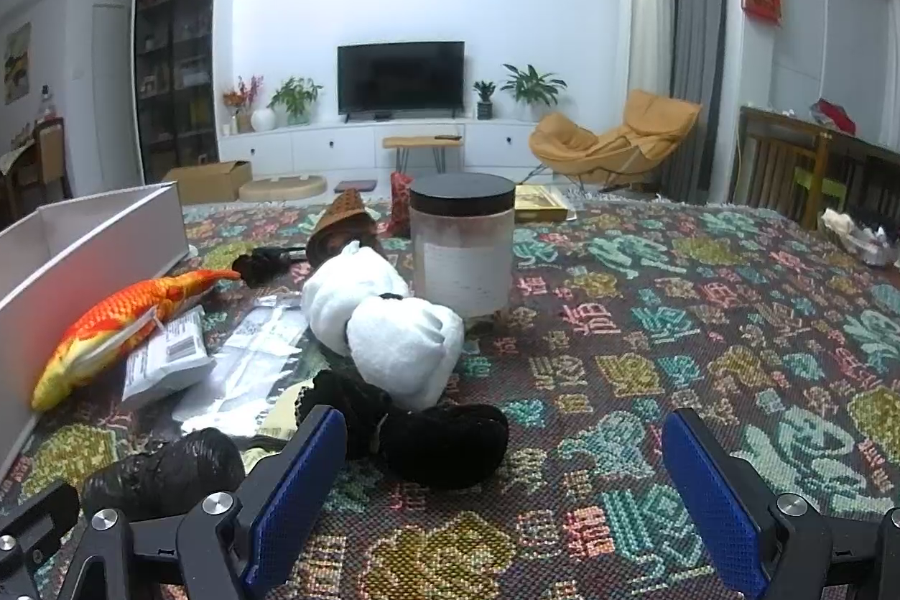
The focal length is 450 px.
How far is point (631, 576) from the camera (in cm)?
16.9
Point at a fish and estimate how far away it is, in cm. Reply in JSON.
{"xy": [124, 318], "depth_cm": 24.8}
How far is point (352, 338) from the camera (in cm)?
26.5
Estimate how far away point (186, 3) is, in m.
2.065
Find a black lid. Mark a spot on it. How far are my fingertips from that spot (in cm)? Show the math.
Where the fingertips would meet: at (503, 413), depth ≈ 12.9 cm
Black lid: at (463, 192), depth ≈ 31.0 cm
Ahead = object depth − fingertip depth = 31.0 − 12.9 = 18.1 cm
Right of the fingertips ≈ -2.7 cm
Down from the fingertips ≈ -10.6 cm
Distance = √(ahead² + right² + down²) = √(18.1² + (-2.7)² + (-10.6)²) = 21.1 cm
